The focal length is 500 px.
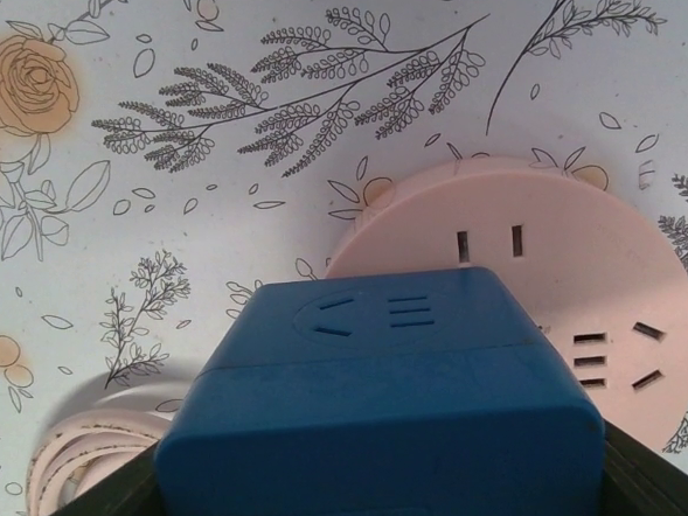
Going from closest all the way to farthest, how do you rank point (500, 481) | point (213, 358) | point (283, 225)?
point (500, 481)
point (213, 358)
point (283, 225)

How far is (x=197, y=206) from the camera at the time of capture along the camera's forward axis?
0.502ft

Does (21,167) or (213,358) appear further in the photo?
(21,167)

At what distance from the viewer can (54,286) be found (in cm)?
16.7

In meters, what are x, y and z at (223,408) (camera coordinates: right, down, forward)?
(-0.017, 0.021, 0.073)

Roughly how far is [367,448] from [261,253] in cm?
9.7

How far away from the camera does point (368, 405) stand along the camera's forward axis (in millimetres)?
68

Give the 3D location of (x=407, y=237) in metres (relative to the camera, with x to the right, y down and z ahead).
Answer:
(0.015, -0.005, 0.118)

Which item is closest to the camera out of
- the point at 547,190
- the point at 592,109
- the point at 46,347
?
the point at 547,190

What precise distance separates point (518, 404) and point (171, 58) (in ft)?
0.42

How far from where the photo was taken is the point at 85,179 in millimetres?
155

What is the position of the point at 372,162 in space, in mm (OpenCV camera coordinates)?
(8, -27, 142)

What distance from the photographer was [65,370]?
17.6cm

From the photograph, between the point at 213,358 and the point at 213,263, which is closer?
the point at 213,358

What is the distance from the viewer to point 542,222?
0.368 feet

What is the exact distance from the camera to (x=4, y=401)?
183 millimetres

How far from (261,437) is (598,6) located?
0.425ft

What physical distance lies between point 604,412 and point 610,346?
1.8 centimetres

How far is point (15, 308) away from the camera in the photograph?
0.17m

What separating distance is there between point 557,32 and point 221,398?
120 mm

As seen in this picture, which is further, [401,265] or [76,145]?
[76,145]

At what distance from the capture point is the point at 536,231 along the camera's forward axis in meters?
0.11
